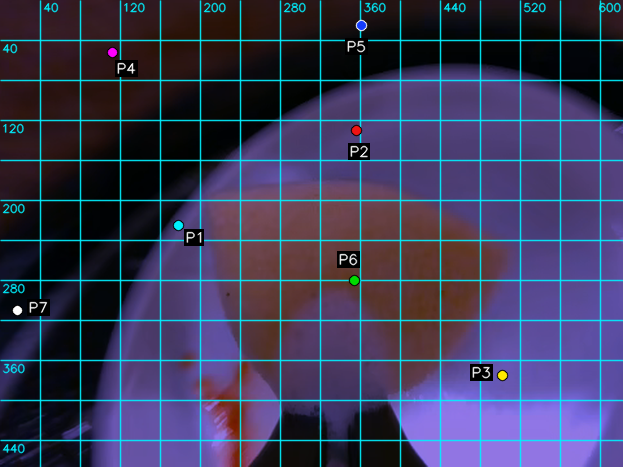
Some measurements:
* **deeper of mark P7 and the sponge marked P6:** mark P7
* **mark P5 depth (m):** 0.132
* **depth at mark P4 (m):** 0.121
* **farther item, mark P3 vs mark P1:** mark P3
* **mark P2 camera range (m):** 0.127
